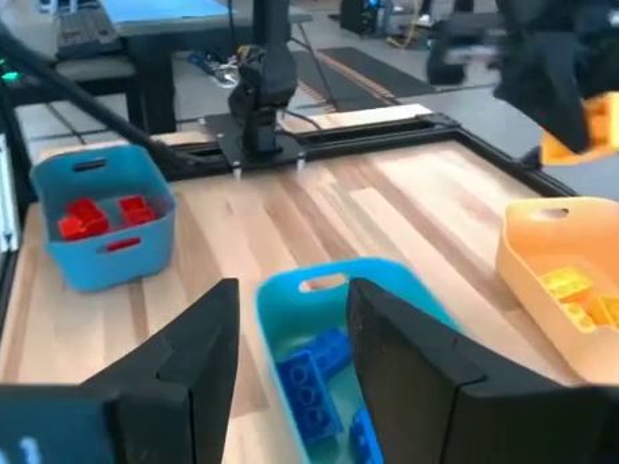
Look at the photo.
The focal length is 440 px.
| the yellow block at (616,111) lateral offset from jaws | Right: 22.1 centimeters |
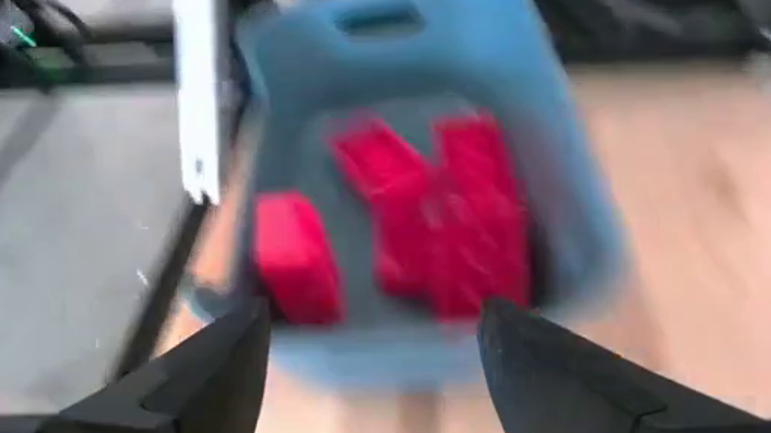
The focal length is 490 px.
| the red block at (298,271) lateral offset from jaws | Left: 2.2 centimeters |
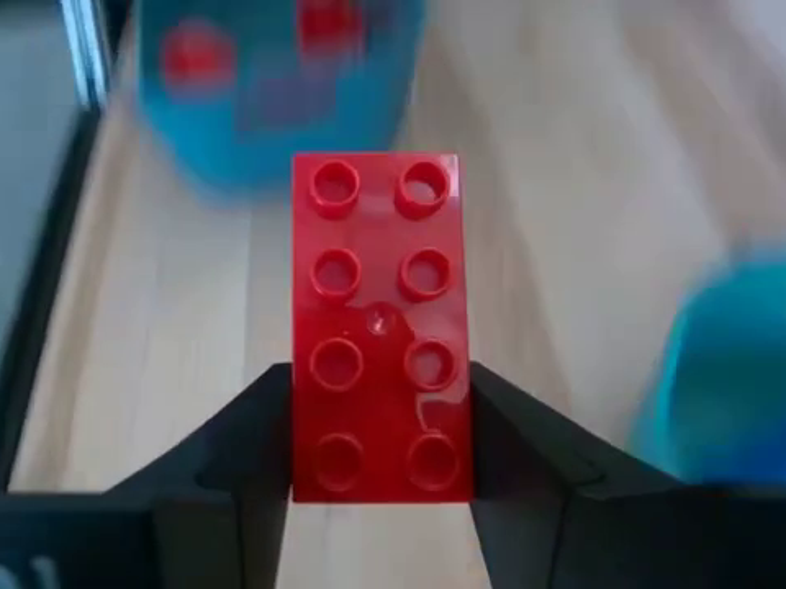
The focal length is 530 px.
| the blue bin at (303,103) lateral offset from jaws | Left: 1.7 centimeters |
